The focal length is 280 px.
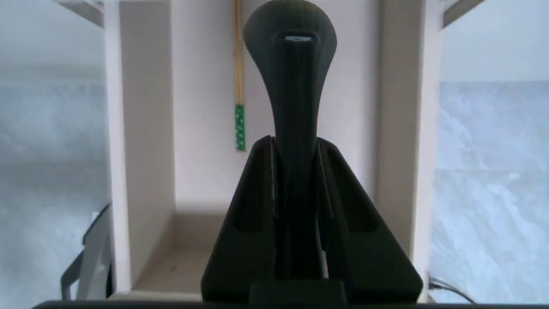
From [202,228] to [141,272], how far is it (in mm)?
131

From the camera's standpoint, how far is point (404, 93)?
1.105ft

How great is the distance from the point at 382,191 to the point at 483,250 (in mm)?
623

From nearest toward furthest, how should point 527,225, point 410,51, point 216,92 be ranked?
point 410,51 → point 216,92 → point 527,225

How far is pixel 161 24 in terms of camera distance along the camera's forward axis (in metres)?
0.394

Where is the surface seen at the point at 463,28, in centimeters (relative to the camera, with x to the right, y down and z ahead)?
(26.6, -17.5, 38.6)

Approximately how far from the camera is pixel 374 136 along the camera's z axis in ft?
1.400

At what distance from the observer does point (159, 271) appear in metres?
0.385

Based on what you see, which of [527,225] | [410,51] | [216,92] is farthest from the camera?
[527,225]

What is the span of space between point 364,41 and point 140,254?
423 millimetres

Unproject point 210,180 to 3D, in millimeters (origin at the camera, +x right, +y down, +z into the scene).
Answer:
(-101, 43, 454)

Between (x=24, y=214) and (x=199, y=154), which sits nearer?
(x=199, y=154)

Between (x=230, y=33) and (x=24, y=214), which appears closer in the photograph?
(x=230, y=33)

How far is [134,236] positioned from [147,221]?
0.120 ft

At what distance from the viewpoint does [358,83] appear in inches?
16.66

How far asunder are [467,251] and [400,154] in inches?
25.95

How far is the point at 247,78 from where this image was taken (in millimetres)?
432

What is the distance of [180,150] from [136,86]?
141 mm

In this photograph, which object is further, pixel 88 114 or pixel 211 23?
pixel 88 114

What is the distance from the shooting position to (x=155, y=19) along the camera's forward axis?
1.235ft

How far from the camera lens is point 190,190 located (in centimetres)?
45.9

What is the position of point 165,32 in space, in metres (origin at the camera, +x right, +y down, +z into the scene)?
(-0.158, -0.178, 0.407)

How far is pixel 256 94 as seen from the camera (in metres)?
0.434
